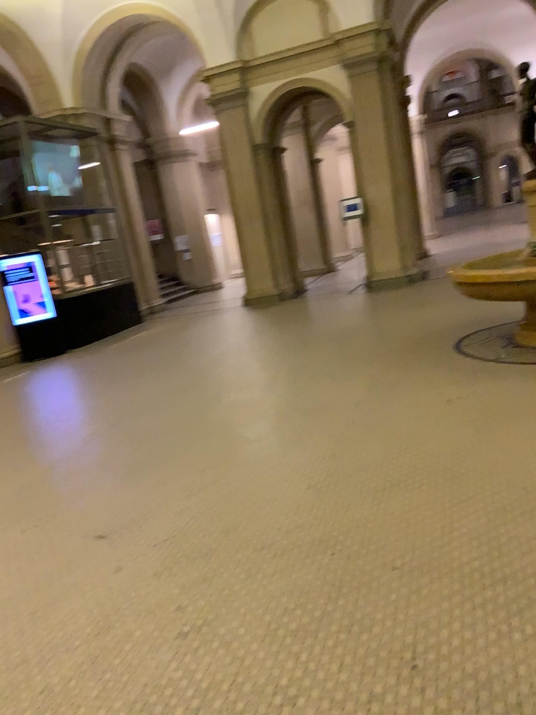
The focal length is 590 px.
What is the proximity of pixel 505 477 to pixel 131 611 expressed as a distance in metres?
1.95

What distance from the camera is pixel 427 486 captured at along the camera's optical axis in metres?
3.13

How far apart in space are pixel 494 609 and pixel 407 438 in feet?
5.76

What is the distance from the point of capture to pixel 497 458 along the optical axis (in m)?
3.32

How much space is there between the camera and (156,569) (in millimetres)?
2770

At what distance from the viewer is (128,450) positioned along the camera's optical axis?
4.54 metres

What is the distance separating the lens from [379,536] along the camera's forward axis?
273cm

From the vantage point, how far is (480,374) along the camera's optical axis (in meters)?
4.83

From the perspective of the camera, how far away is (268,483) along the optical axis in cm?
353

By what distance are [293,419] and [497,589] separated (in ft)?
8.21

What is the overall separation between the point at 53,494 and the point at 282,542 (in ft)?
6.03

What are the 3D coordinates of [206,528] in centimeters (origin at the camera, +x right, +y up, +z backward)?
(-31, -93, -309)

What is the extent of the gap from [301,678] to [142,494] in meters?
1.93

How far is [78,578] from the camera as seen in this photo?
283 centimetres

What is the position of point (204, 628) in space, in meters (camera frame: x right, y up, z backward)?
(-0.24, -1.08, -2.30)

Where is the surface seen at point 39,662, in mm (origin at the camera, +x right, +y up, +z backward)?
(-874, -1198, -2275)

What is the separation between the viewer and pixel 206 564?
2742mm
